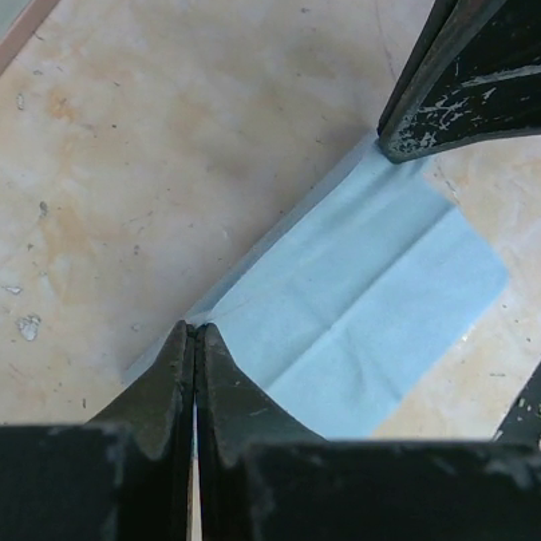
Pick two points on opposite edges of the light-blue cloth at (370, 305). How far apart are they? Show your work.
Real size ≈ 7.9 cm
Edge pixels: (283, 218), (430, 365)
Apparent size = sqrt((430 - 283)^2 + (365 - 218)^2) = 208 px
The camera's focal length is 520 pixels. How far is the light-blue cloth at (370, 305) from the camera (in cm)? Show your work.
Depth = focal length * real size / apparent size = 520 * 7.9 / 208 = 19.8 cm
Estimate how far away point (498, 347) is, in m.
0.20
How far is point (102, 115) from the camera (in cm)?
19.9
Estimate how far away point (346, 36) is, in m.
0.21
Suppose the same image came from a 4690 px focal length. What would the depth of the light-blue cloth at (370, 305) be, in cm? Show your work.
Depth = focal length * real size / apparent size = 4690 * 7.9 / 208 = 178.1 cm
